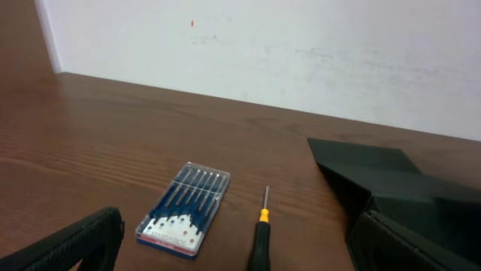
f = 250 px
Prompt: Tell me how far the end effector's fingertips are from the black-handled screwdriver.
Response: The gap is 18.1 centimeters.

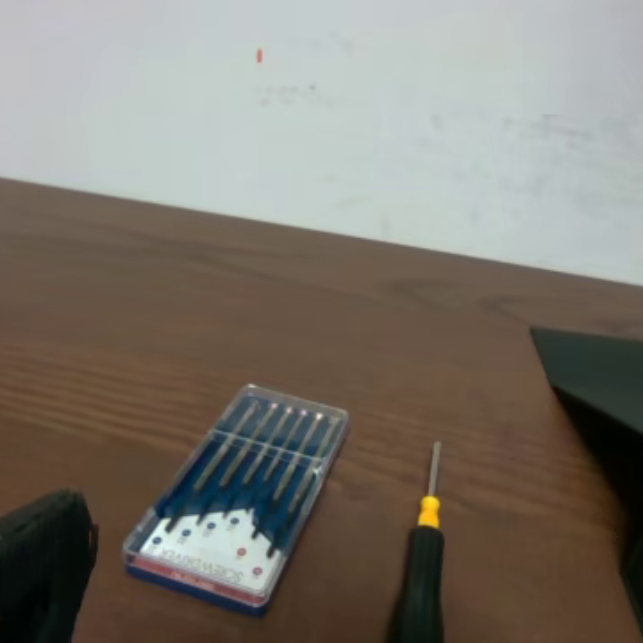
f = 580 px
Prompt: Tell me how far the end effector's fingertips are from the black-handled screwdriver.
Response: The gap is 18.3 centimeters.

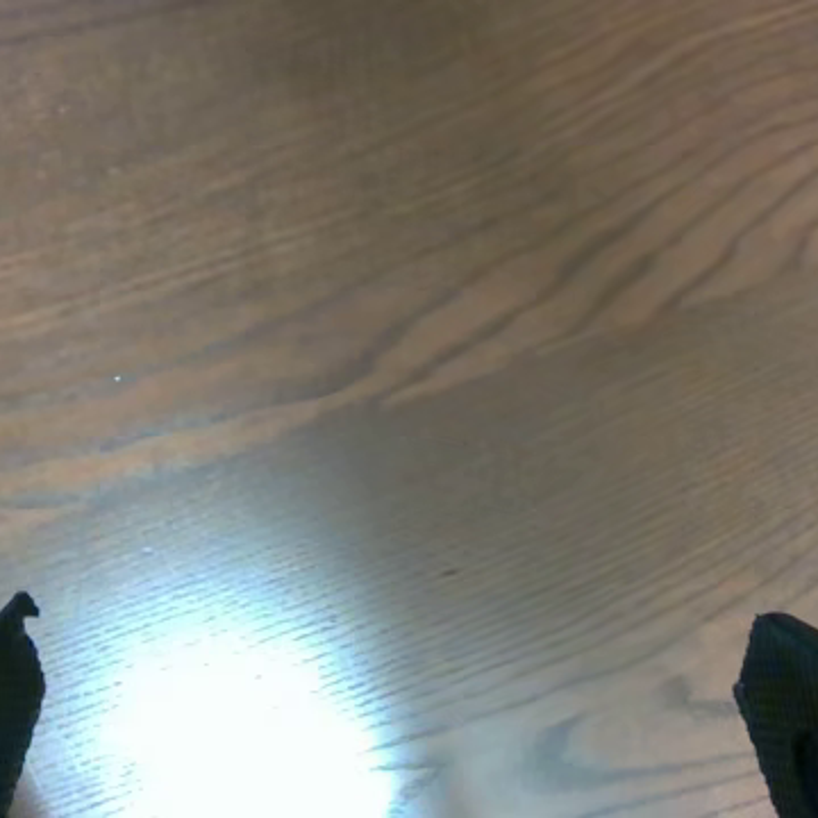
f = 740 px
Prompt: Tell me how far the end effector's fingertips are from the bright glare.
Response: The gap is 29.1 centimeters.

